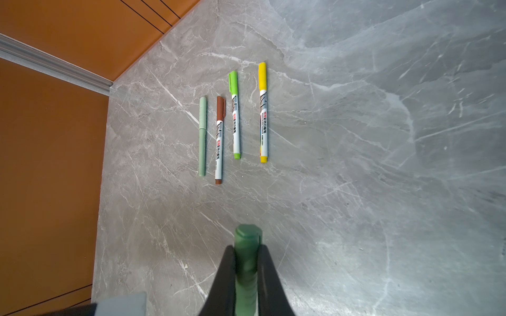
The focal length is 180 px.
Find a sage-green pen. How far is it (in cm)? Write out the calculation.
Position in the image: (203, 113)
Endpoints: (202, 176), (203, 96)
Apparent size = sqrt((203 - 202)**2 + (176 - 96)**2) = 80 px
Real size ~ 13.8 cm
Distance from the camera = focal length * real size / apparent size = 180 * 13.8 / 80 = 31.1 cm
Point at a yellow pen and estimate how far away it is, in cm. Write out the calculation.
Position in the image: (262, 67)
Endpoints: (262, 62), (264, 162)
Apparent size = sqrt((264 - 262)**2 + (162 - 62)**2) = 100 px
Real size ~ 14.2 cm
Distance from the camera = focal length * real size / apparent size = 180 * 14.2 / 100 = 25.6 cm
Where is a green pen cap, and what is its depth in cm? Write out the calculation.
Position in the image: (232, 76)
Endpoints: (232, 71), (233, 94)
Apparent size = sqrt((233 - 232)**2 + (94 - 71)**2) = 23 px
Real size ~ 3.9 cm
Distance from the camera = focal length * real size / apparent size = 180 * 3.9 / 23 = 30.5 cm
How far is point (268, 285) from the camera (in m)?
0.07
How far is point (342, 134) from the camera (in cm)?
20.4
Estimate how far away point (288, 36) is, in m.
0.26
